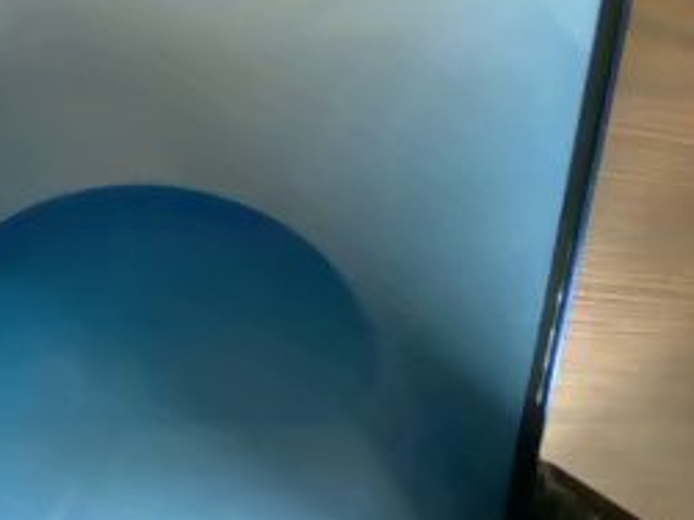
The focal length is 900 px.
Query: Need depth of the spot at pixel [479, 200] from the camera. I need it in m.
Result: 0.081 m
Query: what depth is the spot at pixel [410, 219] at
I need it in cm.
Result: 8.1 cm
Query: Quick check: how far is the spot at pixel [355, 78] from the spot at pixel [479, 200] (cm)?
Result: 1.5 cm
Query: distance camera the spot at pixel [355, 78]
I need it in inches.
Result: 3.0 in
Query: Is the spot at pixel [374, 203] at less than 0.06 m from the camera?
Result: No
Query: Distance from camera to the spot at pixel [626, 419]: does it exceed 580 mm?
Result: No
